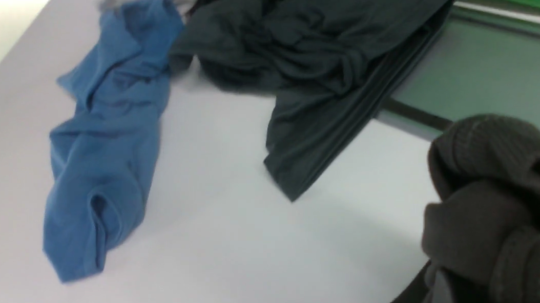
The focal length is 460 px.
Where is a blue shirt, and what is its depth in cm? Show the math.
Position in the image: (104, 139)
Endpoints: (53, 129), (159, 148)
Size in the image = √((159 − 53)² + (148 − 129)²) = 108 px
Physical size ≈ 11.2 cm
Distance from the camera = focal length × physical size / size in the image = 460 × 11.2 / 108 = 47.7 cm
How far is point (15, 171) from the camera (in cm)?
59.5
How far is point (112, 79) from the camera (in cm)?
48.6
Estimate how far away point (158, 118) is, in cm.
49.9
